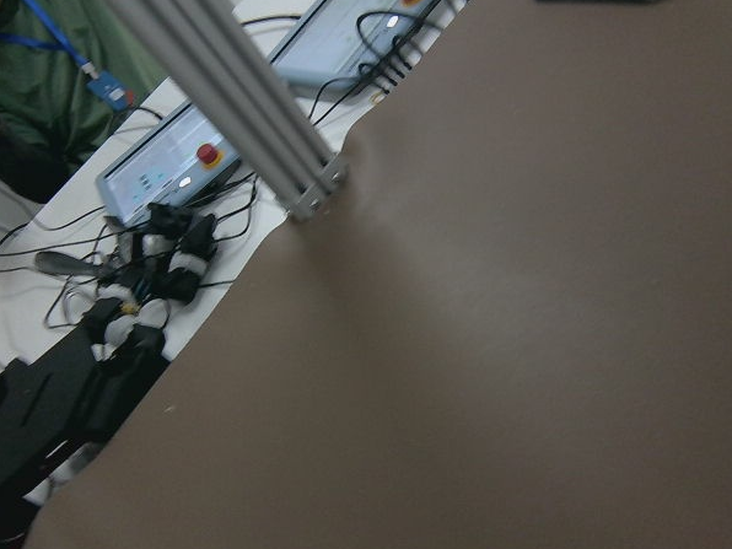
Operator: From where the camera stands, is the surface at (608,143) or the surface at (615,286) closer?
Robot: the surface at (615,286)
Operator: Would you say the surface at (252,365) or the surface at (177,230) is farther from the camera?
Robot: the surface at (177,230)
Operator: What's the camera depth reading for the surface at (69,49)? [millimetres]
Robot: 1240mm
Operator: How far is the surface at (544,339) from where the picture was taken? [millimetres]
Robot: 347mm
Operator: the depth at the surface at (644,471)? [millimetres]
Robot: 285mm
